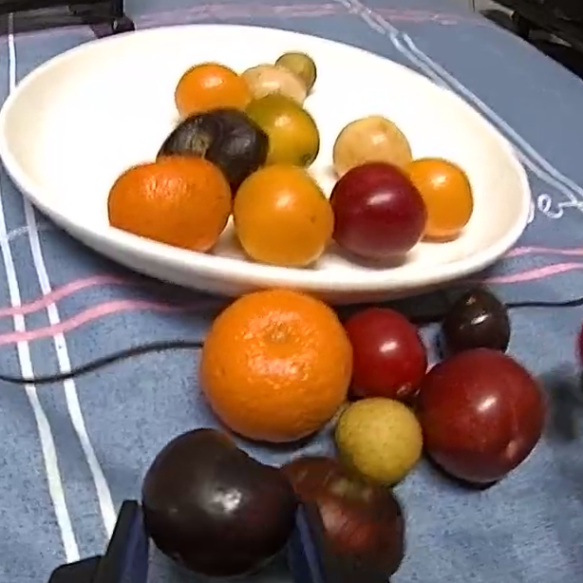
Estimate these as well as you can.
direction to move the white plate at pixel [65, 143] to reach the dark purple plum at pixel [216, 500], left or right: right
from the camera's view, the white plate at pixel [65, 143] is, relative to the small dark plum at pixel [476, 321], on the left.
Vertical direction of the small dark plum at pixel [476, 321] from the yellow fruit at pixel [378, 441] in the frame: up
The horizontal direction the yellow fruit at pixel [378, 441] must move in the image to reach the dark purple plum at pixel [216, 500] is left.
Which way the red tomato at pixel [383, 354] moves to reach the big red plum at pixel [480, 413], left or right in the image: right.
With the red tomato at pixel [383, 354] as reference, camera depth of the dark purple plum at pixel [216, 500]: closer.
